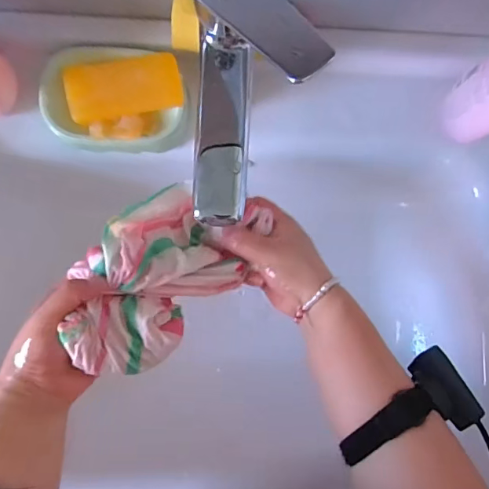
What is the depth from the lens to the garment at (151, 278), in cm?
39.1
